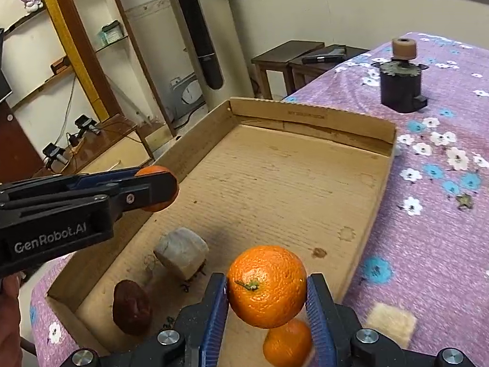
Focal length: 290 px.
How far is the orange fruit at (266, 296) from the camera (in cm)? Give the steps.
True span ≈ 3.5 cm
Edges: (265, 245), (268, 328)
Span in pixels = √((268 - 265)² + (328 - 245)²) = 83 px
Depth = focal length · true span / span in pixels = 290 · 3.5 / 83 = 12.2 cm
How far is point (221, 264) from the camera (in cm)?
22.6
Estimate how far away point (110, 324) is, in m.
0.204
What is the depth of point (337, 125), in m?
0.290
